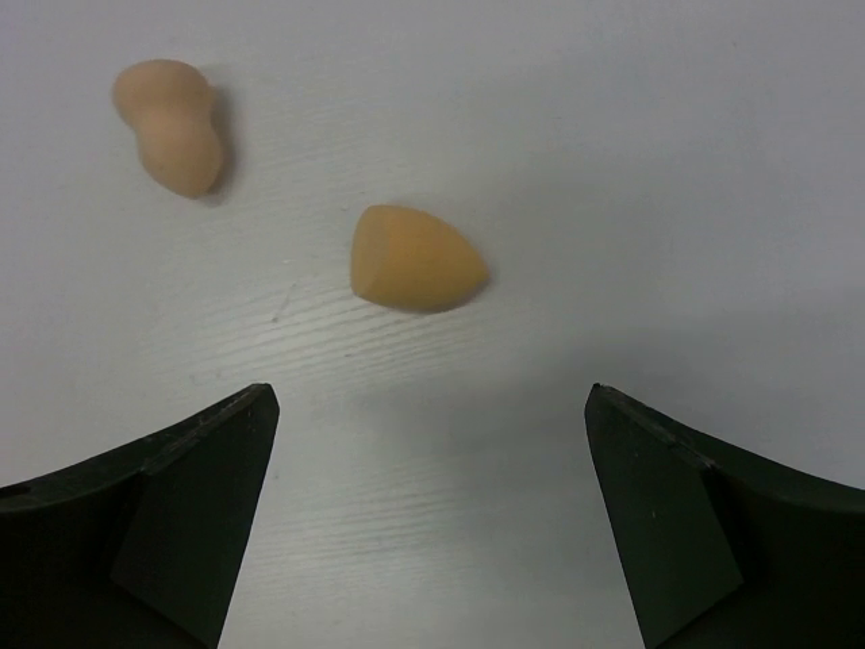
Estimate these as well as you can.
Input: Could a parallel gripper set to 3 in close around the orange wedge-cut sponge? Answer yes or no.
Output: yes
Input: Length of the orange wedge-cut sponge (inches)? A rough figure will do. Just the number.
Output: 2
